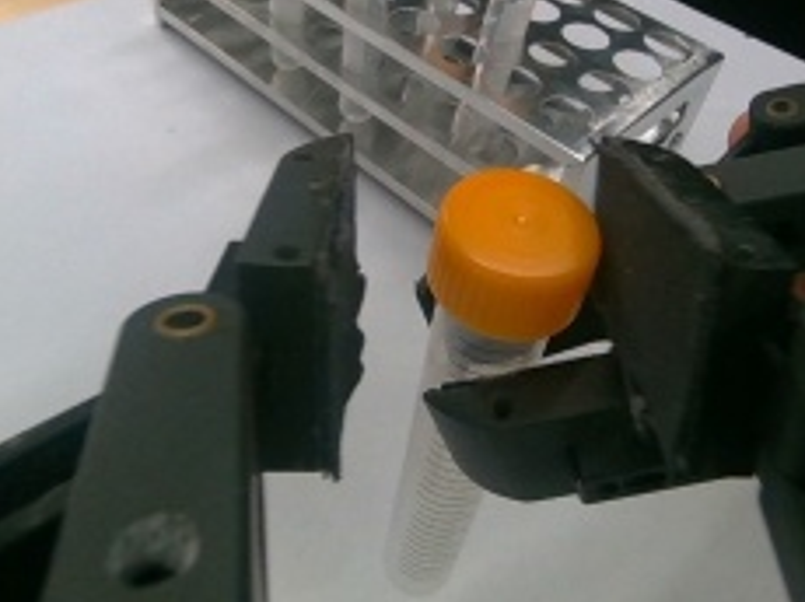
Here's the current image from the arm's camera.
Query: Give the depth of the orange cap at (516, 250) relative to the camera. Use a full sentence.
Result: The orange cap at (516, 250) appears at a camera distance of 88 mm.
Query: 40 mm of clearance, enough for the orange cap at (516, 250)? Reply YES or NO.
Result: YES
